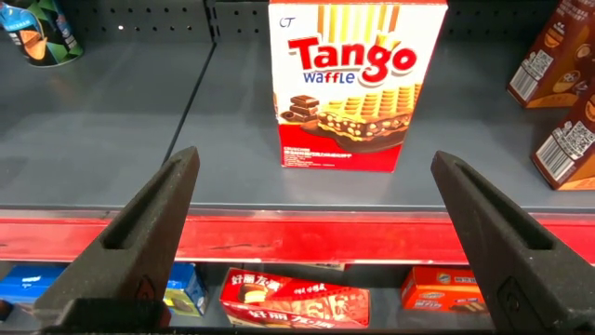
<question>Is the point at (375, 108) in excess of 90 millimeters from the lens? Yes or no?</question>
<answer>yes</answer>
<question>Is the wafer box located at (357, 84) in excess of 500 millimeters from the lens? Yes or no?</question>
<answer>no</answer>
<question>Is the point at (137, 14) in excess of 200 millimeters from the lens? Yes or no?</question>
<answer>yes</answer>
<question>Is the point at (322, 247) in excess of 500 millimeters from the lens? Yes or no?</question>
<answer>no</answer>
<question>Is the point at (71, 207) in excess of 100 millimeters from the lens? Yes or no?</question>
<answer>yes</answer>
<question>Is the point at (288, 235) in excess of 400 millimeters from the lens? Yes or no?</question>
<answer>no</answer>
